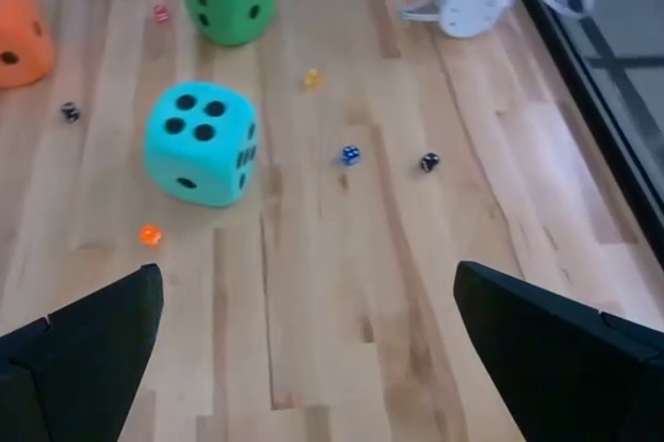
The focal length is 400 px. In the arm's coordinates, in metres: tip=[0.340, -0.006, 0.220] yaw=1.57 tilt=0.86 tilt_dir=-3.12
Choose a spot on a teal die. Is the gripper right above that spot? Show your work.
Teal die: at (202, 140)
Where the gripper would land: (303, 385)
Error right in the image ≈ -0.078 m
Error up in the image ≈ 0.168 m
Image right, in the arm's axes = (cos(yaw), sin(yaw)) = (cos(1.57), sin(1.57)) = (0.001, 1.000)
Image up, in the arm's axes = (-sin(yaw), cos(yaw)) = (-1.000, 0.001)
Move = error right * image right + error up * image up = -0.078 * (0.001, 1.000) + 0.168 * (-1.000, 0.001) = (-0.168, -0.078) m
Goal = tip + move = (0.340, -0.006) + (-0.168, -0.078) = (0.172, -0.084) m
Distance to move = sqrt((-0.168)^2 + (-0.078)^2) = 0.185 m
Lined up (within 0.02 m)? 0.185 >= 0.02, so no
